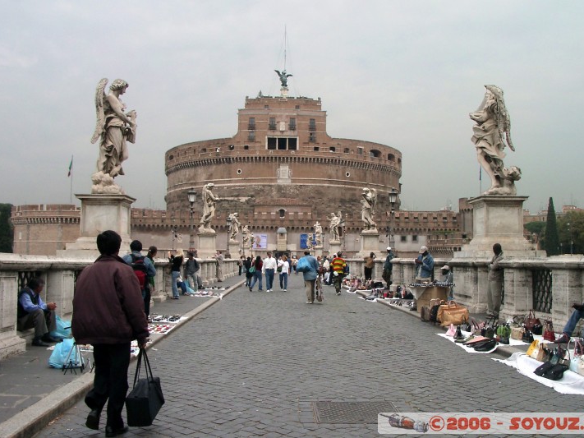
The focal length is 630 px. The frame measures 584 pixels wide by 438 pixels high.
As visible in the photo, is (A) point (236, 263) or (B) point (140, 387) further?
(A) point (236, 263)

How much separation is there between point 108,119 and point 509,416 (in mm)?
8552

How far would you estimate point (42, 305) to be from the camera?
747 cm

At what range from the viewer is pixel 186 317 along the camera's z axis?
11243 mm

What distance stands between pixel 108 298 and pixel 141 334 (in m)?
0.34

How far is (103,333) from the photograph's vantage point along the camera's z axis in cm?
435

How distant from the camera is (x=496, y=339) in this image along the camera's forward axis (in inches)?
313

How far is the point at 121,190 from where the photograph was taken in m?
11.1

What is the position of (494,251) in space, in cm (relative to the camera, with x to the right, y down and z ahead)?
(333, 54, 1040)

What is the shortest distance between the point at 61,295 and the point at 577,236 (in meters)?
66.8

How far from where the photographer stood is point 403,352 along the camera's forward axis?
7753mm

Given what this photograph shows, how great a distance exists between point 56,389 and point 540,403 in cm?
400

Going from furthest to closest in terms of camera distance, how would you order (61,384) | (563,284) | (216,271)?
(216,271)
(563,284)
(61,384)

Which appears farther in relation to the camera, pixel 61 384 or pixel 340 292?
pixel 340 292

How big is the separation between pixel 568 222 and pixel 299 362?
7120cm

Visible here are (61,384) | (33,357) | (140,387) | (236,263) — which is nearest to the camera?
(140,387)

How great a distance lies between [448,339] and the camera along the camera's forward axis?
8880 mm

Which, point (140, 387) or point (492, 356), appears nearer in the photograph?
point (140, 387)

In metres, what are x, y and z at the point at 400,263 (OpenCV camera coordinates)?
(3.00, 1.23, 17.48)

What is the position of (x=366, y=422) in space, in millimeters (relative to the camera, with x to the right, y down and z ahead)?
(552, 1505, 4673)

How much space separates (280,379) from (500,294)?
5230 millimetres

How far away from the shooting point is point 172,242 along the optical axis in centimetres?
7850

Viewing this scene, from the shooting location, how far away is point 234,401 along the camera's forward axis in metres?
5.26
